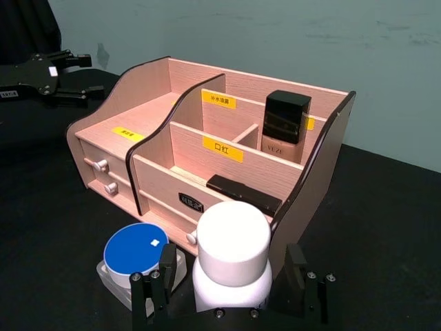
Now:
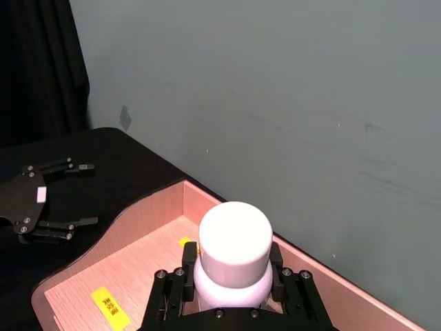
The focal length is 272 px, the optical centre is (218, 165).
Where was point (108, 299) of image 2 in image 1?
[125, 131]
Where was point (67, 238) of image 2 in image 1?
[82, 97]
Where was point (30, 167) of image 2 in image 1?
[38, 55]
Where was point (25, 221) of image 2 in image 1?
[46, 87]
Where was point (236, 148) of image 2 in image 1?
[208, 50]
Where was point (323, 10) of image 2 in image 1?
out of view
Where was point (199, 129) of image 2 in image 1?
[174, 43]
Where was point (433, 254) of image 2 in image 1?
[365, 88]
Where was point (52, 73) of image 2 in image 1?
[19, 20]
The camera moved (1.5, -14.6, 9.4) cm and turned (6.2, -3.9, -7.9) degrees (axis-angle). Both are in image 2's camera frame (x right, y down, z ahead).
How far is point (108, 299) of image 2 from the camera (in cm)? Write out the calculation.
Same point in image 1: (125, 131)
Lens distortion: small
With the camera's turn undone = (125, 131) rotated by (-6.2, 3.9, 7.9) degrees = (149, 150)
Shift in y = 150 - 299 = -149 px
Pixels from centre = 150 - 165 = -15 px
Depth = (focal length * move down - pixels from centre * move ahead) / shift = (272 * (-14.6) - (-15) * 9.4) / (-149) = (-3971.2 - (-141)) / (-149) = -3830.2 / (-149) = 25.7 cm
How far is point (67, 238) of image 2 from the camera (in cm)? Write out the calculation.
Same point in image 1: (82, 97)
Lens distortion: small
With the camera's turn undone = (82, 97) rotated by (-6.2, 3.9, 7.9) degrees = (115, 113)
Shift in y = 113 - 238 = -125 px
Pixels from centre = 113 - 165 = -52 px
Depth = (focal length * move down - pixels from centre * move ahead) / shift = (272 * (-14.6) - (-52) * 9.4) / (-125) = (-3971.2 - (-488.8)) / (-125) = -3482.4 / (-125) = 27.9 cm
